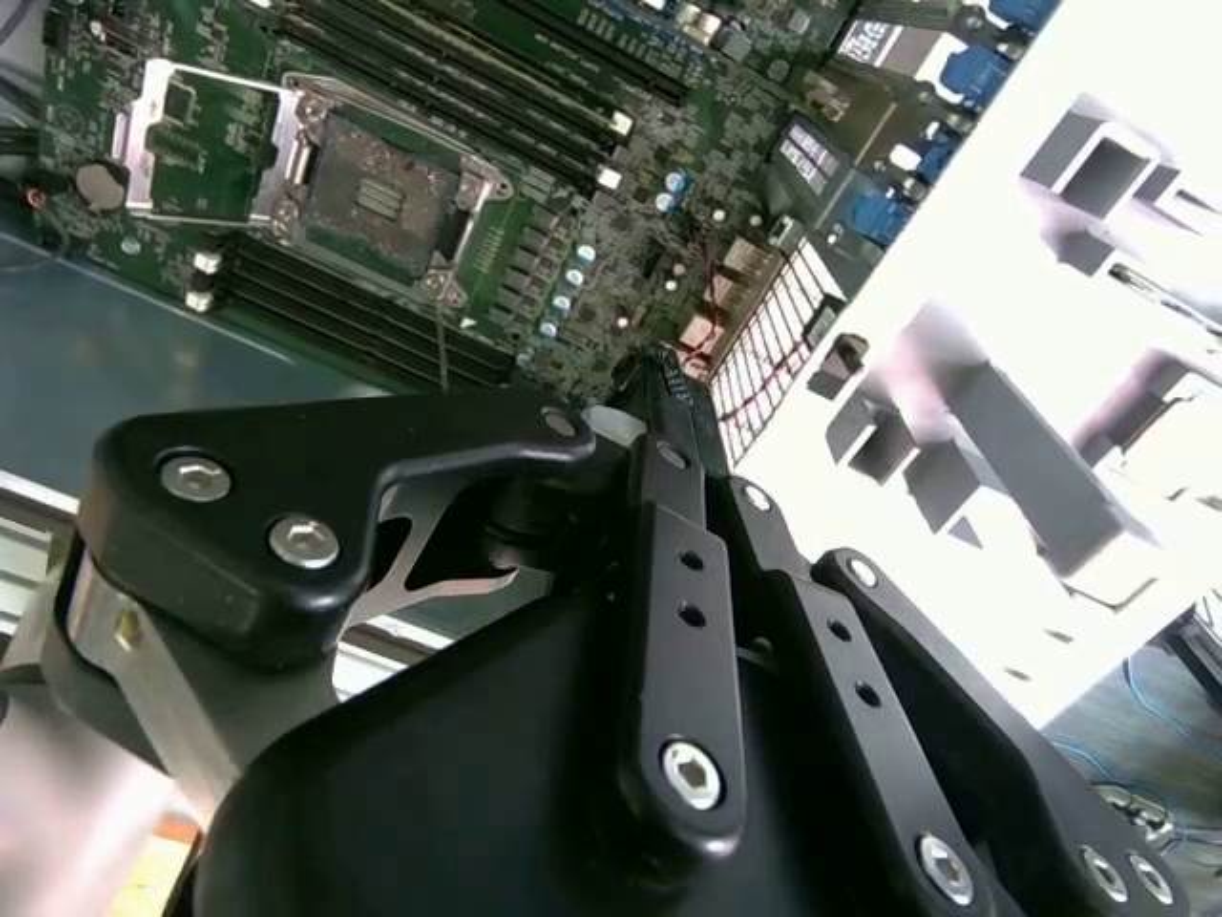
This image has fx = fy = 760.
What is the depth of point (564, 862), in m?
0.06
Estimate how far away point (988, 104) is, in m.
0.17
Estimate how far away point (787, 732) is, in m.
0.09
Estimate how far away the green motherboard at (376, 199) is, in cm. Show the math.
Physical size ~ 32.2 cm
Edge pixels: (50, 199), (764, 199)
Size in pixels = 764 - 50 = 714 px
Depth = focal length * physical size / size in pixels = 760 * 32.2 / 714 = 34.3 cm
